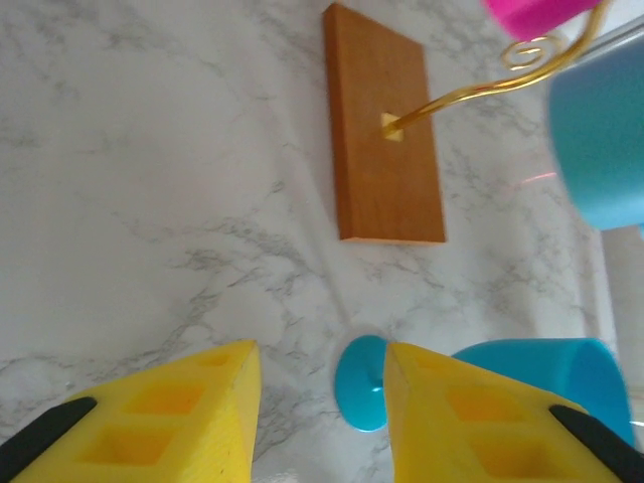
the pink bowl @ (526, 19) approach depth from fingertips - 125 millimetres
L/R offset from the fingertips to the pink bowl - right: 85 millimetres
Own-frame vertical end effector shift toward the pink bowl - up
